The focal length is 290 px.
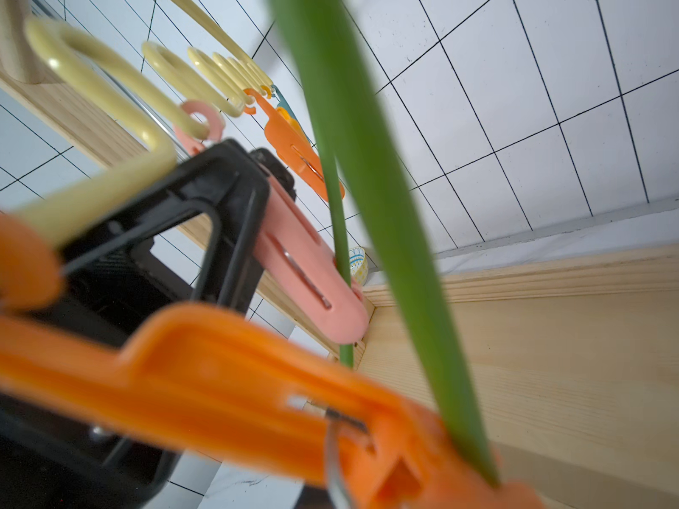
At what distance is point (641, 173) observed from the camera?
0.343 m

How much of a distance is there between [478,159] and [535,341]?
247 mm

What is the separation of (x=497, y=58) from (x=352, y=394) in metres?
0.416

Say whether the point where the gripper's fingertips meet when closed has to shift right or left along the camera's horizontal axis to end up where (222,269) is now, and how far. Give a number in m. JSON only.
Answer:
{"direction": "left", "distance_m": 0.031}

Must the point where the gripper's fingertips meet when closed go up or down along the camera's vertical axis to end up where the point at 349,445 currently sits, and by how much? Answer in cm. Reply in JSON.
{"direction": "up", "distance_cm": 1.9}

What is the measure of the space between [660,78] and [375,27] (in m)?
0.316

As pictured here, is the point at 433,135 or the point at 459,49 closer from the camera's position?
the point at 459,49

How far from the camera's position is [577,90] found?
320mm

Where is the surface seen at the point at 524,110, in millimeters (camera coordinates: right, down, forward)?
(235, -171, 354)

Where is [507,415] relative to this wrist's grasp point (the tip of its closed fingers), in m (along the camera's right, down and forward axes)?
(0.177, 0.110, 0.205)

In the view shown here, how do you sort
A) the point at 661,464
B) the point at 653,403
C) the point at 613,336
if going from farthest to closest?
the point at 613,336
the point at 653,403
the point at 661,464

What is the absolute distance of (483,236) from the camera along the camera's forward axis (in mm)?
510

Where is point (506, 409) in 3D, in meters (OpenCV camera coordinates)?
(0.182, 0.158, 0.305)

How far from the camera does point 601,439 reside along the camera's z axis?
0.791 feet

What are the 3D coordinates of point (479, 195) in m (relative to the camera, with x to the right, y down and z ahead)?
(0.229, -0.090, 0.459)

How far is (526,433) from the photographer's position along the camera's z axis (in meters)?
0.279

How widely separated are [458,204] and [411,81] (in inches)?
7.94

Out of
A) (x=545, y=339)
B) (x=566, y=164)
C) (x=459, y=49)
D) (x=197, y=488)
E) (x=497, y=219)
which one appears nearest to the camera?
(x=545, y=339)

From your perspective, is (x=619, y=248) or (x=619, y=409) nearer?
(x=619, y=409)

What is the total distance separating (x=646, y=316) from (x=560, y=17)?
298 millimetres

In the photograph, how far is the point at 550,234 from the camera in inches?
16.85

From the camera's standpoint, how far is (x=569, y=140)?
0.354 meters

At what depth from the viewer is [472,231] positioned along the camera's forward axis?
51.3 centimetres

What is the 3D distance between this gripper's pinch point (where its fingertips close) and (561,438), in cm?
28.4

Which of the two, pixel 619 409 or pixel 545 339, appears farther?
pixel 545 339

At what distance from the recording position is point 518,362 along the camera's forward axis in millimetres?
326

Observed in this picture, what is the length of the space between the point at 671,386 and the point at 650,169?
0.806ft
